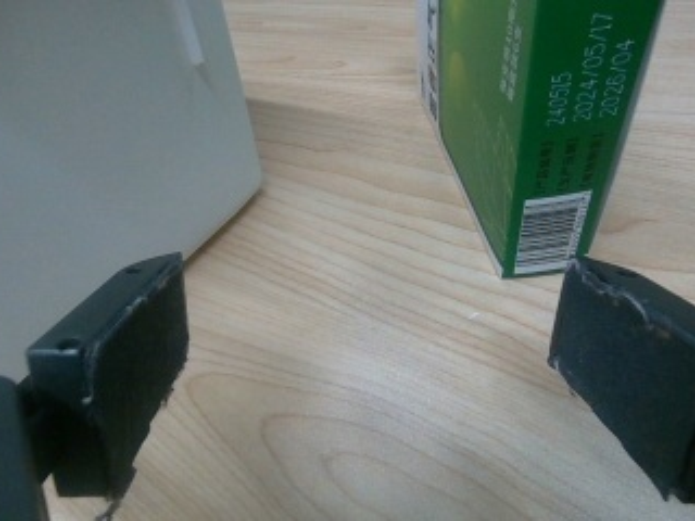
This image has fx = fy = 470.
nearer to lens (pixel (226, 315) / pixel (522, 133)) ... pixel (522, 133)
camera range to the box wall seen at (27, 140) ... 116 mm
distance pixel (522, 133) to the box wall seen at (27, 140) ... 127 mm
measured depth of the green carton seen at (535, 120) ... 122 mm
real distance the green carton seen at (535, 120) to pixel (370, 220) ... 83 mm
